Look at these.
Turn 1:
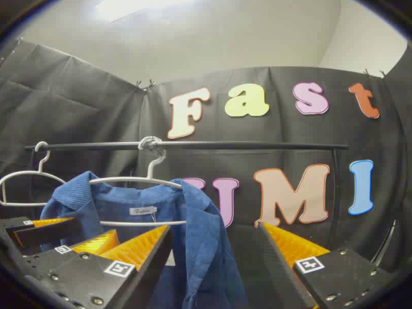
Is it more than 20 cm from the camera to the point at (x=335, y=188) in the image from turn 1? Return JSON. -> {"value": true}
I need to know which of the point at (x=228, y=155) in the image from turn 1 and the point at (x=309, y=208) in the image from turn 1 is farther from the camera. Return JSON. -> {"value": "point at (x=228, y=155) in the image from turn 1"}
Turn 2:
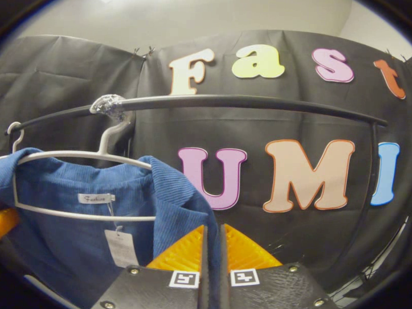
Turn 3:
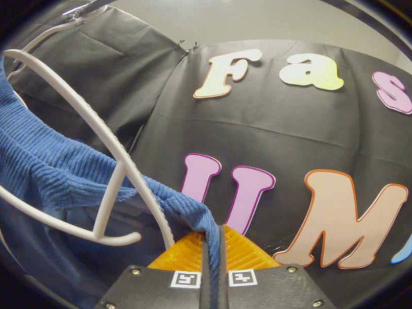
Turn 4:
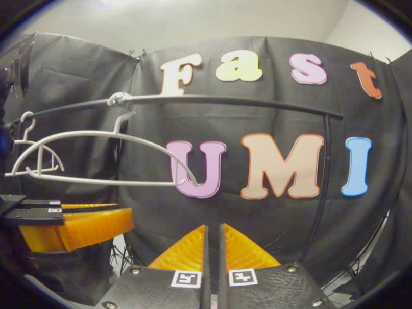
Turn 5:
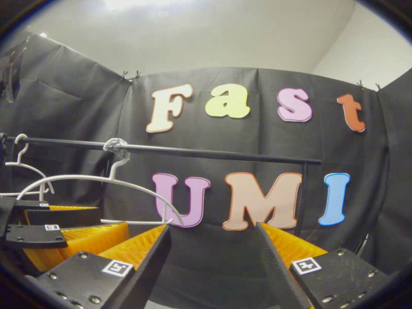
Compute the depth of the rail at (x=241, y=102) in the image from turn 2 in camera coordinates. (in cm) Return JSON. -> {"value_cm": 19.5}
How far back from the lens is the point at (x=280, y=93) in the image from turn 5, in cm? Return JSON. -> {"value_cm": 77.6}
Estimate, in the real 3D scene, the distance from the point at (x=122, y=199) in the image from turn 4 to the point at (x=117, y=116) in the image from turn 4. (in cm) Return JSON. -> {"value_cm": 60.1}
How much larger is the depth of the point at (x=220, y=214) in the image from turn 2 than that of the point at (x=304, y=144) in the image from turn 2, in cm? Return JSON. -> {"value_cm": 14.0}
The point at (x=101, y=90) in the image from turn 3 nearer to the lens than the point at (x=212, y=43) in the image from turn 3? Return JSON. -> {"value": true}
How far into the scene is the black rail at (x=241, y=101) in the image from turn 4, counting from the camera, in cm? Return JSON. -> {"value_cm": 29.4}
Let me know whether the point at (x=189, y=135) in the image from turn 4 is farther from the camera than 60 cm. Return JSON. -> {"value": true}
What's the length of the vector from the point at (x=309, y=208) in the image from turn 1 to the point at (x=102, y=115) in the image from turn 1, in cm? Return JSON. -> {"value_cm": 124.3}
